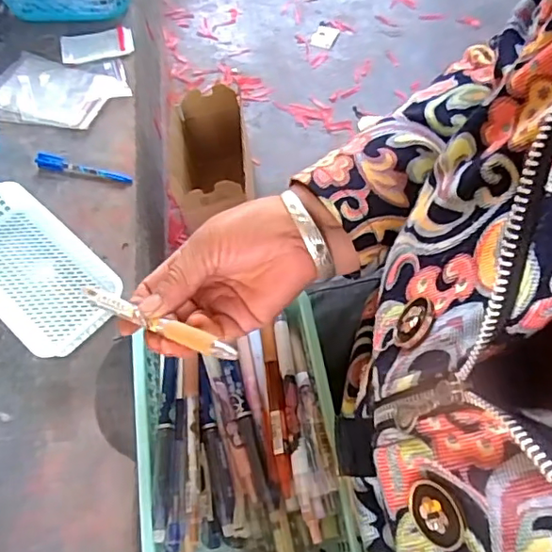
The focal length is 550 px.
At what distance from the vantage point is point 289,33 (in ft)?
4.122

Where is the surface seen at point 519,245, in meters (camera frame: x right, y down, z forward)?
(0.067, -0.009, 0.149)

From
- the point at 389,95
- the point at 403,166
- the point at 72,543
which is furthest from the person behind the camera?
the point at 389,95

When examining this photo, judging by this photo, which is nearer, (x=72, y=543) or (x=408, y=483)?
(x=408, y=483)

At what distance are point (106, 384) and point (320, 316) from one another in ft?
0.582

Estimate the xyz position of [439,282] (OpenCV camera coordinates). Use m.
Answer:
(0.071, 0.002, 0.236)

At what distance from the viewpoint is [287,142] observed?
110.4 cm

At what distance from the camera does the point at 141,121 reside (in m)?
0.936

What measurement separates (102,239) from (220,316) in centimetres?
49.0

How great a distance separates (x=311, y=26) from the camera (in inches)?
49.21

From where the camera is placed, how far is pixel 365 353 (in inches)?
14.59

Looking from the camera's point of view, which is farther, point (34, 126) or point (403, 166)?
point (34, 126)

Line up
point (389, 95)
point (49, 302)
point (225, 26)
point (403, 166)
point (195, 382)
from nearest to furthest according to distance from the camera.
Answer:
point (403, 166)
point (195, 382)
point (49, 302)
point (389, 95)
point (225, 26)

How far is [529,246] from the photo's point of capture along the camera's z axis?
0.147 meters

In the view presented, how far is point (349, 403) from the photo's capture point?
0.356 meters

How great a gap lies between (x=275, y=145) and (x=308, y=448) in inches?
32.90

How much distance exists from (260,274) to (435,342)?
153 mm

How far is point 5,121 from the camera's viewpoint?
0.902 metres

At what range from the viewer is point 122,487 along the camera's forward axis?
0.646 m

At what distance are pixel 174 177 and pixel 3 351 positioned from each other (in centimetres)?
34.2

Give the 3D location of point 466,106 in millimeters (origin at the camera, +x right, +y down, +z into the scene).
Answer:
(124, -110, 345)

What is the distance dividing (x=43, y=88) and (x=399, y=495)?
94.6 centimetres

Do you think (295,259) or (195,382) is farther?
(195,382)
